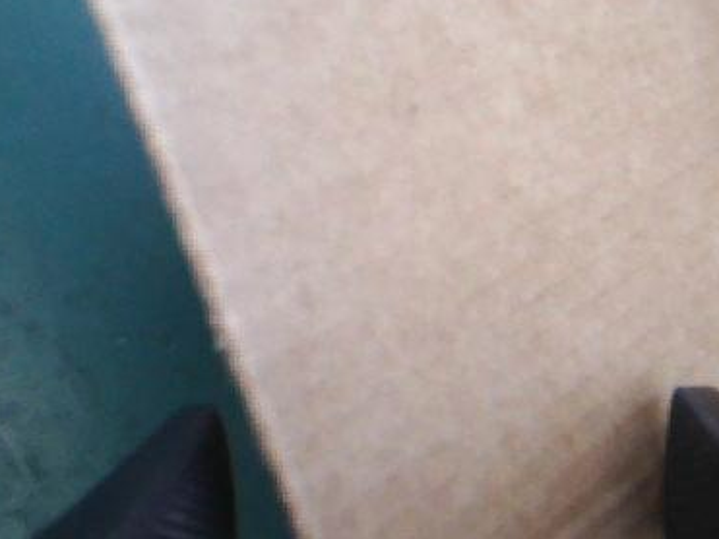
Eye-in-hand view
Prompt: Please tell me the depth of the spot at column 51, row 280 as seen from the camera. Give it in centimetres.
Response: 20.2 centimetres from the camera.

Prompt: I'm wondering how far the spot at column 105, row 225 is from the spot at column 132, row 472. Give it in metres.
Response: The distance is about 0.106 metres.

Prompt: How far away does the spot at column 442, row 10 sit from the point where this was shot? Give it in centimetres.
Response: Looks like 11.0 centimetres.

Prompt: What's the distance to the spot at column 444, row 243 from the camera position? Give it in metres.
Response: I'd estimate 0.107 metres.

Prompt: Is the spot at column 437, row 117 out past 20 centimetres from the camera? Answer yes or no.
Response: no

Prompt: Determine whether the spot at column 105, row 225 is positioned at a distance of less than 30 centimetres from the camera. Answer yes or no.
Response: yes

